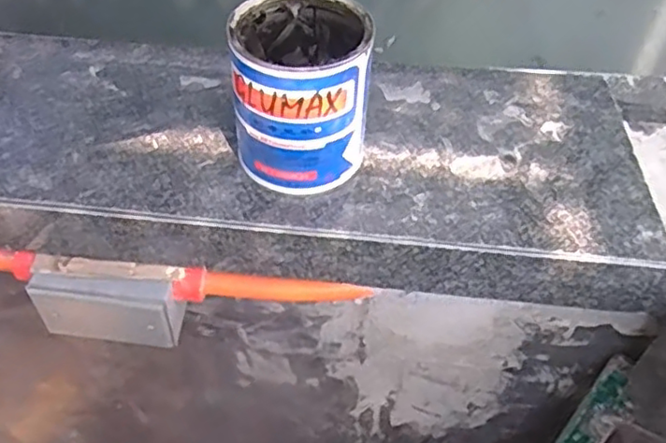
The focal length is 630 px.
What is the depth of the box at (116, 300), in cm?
54.0
